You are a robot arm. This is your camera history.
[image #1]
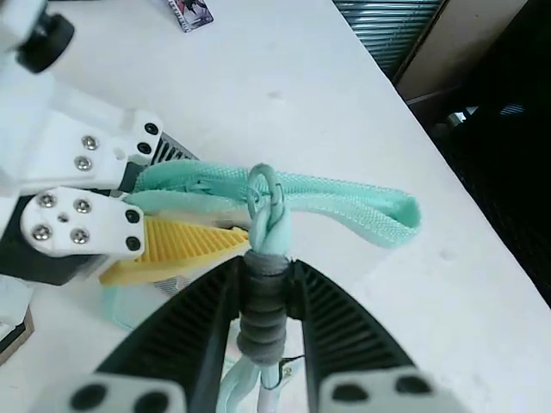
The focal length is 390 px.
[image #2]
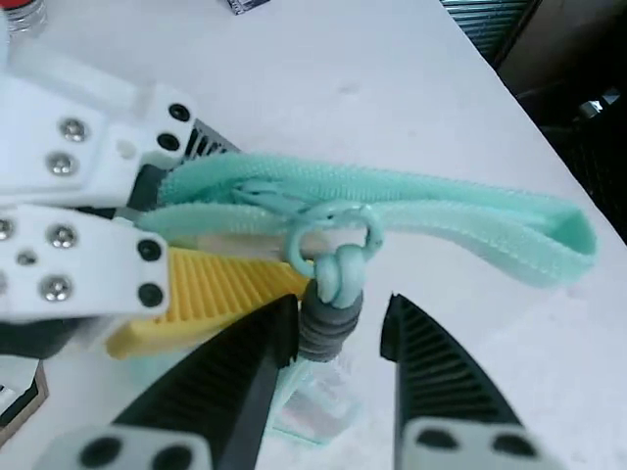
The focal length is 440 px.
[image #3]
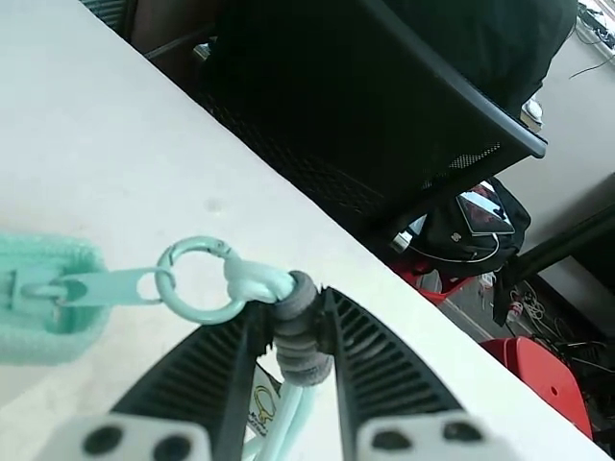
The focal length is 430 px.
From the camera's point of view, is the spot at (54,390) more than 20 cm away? yes
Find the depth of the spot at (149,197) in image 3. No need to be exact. About 38 cm from the camera.
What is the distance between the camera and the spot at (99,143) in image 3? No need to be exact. It's roughly 38 cm from the lens.
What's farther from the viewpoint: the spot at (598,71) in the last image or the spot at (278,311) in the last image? the spot at (598,71) in the last image
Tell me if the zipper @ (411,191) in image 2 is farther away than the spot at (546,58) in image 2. no
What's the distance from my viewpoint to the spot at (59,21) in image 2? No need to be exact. 36 cm or so.
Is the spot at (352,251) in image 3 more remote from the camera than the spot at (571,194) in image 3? no
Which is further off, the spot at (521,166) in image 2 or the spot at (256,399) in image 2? The spot at (521,166) in image 2 sits farther back.
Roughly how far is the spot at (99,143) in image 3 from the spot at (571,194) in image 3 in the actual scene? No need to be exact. It comes to 193 cm.
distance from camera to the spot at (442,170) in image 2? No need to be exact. It's about 43 cm away.
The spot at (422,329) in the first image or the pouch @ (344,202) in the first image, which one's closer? I'd say the pouch @ (344,202) in the first image.
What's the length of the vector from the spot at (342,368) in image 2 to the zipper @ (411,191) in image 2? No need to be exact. My estimate is 22 cm.
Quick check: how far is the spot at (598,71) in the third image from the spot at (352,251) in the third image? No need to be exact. About 153 cm apart.
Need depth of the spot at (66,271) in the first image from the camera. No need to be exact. That's 14 cm.
